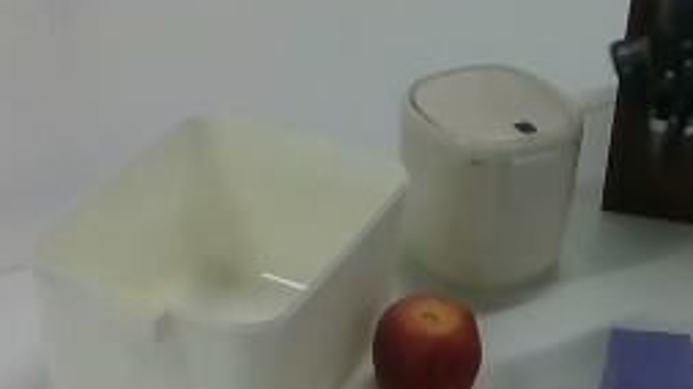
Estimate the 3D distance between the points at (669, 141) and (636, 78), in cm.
7.1
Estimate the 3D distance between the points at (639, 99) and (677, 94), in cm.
2.8
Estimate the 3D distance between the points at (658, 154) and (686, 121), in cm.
3.4
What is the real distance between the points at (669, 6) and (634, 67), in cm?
5.3
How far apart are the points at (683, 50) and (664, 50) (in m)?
0.014
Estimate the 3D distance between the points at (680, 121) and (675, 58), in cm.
6.7
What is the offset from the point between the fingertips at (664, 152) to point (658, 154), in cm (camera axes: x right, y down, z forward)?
-0.5, 0.3, -1.2
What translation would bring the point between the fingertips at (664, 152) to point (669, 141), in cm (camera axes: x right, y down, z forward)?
0.2, -0.6, -2.2
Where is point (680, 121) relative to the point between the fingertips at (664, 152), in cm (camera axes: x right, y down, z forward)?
1.0, -2.0, -2.8
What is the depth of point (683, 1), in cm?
112.7
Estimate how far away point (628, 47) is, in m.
1.175
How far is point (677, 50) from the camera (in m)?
1.169
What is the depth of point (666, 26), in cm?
115.3
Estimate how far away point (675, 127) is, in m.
1.223
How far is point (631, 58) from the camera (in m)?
1.177
